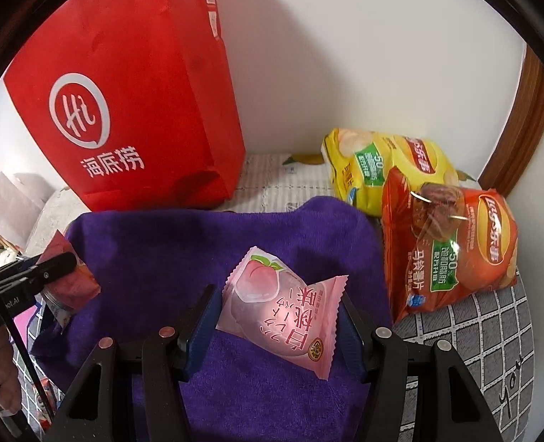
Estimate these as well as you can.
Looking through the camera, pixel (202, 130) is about 15.1cm away.
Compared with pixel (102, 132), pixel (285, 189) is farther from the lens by 11.2cm.
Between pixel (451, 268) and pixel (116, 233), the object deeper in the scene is pixel (116, 233).
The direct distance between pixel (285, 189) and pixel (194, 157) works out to 11.3cm.
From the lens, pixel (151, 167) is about 17.3cm away.
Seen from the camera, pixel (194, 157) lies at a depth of 16.9cm.
